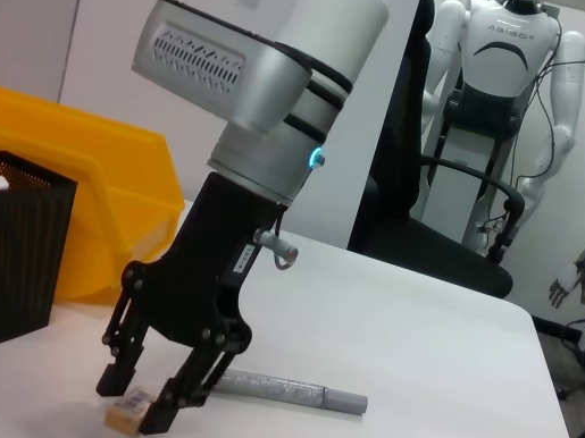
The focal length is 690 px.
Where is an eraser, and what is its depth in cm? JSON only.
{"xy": [130, 411], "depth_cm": 40.5}
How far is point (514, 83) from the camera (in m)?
2.390
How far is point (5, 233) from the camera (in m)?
0.431
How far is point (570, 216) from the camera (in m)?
2.854
